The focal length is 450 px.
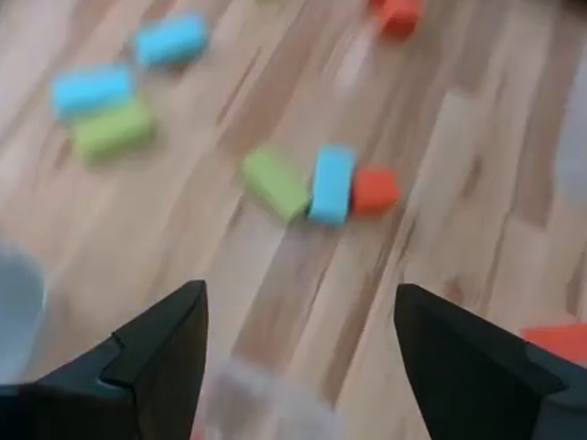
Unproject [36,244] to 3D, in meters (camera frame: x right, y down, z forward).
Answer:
(-0.188, 0.018, 0.318)

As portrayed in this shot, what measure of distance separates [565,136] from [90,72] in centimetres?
45.9

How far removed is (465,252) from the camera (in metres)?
0.40

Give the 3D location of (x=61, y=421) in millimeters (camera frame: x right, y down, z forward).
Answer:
(-23, 20, 43)

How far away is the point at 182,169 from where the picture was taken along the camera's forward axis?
36.2cm

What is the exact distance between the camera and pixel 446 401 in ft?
0.27

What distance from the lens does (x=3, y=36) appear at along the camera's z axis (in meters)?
0.36

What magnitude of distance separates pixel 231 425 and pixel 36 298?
0.16 m

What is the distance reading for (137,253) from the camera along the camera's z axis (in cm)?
33.3

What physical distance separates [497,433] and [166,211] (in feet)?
1.02

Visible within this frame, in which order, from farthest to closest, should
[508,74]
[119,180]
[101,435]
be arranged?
[508,74] → [119,180] → [101,435]

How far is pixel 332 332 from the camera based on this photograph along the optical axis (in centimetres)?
34.9

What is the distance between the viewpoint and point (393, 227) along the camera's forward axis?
390mm

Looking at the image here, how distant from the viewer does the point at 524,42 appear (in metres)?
0.50

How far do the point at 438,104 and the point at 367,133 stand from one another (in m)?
0.09

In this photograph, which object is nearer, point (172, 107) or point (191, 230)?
point (191, 230)

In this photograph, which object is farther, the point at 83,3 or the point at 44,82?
the point at 83,3

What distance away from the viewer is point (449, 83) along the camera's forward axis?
45.5 cm

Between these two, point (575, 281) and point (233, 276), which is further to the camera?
point (575, 281)

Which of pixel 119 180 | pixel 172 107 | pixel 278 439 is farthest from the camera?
pixel 172 107

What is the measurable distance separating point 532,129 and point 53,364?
47.6 cm

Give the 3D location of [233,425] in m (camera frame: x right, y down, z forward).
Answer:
(-0.043, 0.145, 0.312)

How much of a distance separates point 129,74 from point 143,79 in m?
0.01
